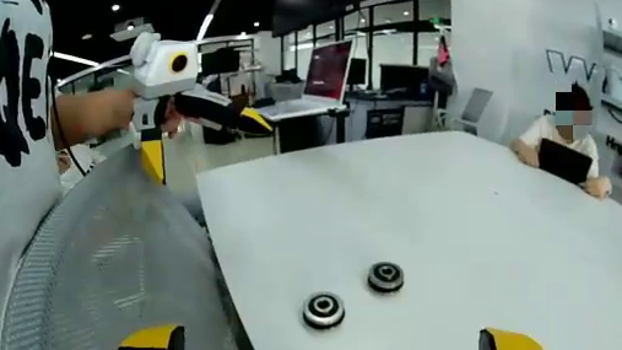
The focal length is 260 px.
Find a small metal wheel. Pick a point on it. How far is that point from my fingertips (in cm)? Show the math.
Where the fingertips would meet: at (340, 320), depth ~ 12.5 cm
Small metal wheel: at (323, 308), depth ~ 24.6 cm
Forward = object depth - fingertip depth = 24.6 - 12.5 = 12.1 cm
Right of the fingertips ~ -1.3 cm
Down from the fingertips ~ 4.5 cm
Total distance = sqrt(forward**2 + right**2 + down**2) = sqrt(12.1**2 + (-1.3)**2 + 4.5**2) = 13.0 cm
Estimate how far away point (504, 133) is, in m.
1.987
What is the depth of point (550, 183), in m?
0.624
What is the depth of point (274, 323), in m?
0.246
